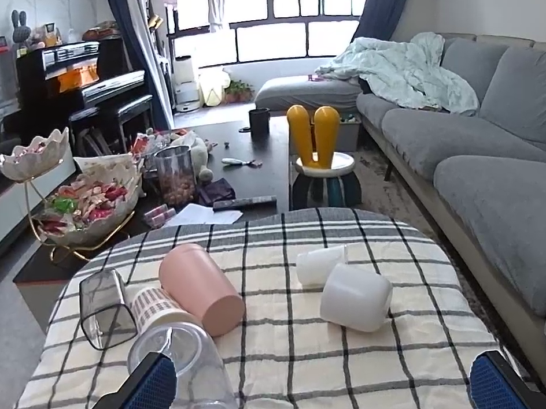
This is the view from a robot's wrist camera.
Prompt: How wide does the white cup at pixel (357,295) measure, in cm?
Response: Roughly 6.9 centimetres.

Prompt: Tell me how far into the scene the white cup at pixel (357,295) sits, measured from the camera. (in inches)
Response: 14.2 inches from the camera.

